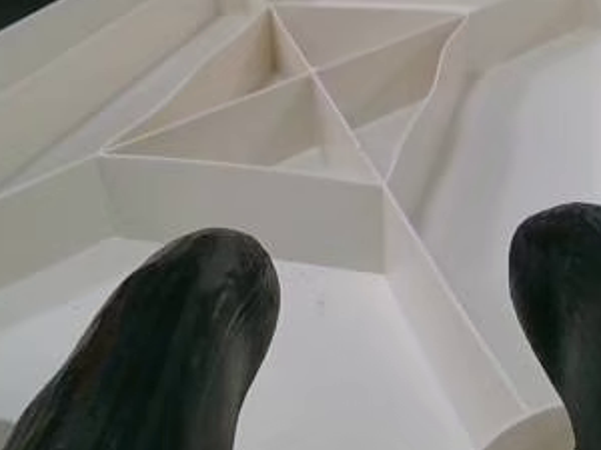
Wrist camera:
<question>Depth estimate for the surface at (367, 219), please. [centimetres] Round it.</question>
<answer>22</answer>
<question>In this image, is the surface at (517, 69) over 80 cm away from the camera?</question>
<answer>no</answer>
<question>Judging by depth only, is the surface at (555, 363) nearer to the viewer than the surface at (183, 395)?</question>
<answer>no</answer>
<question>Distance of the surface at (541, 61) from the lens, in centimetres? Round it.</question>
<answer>39</answer>
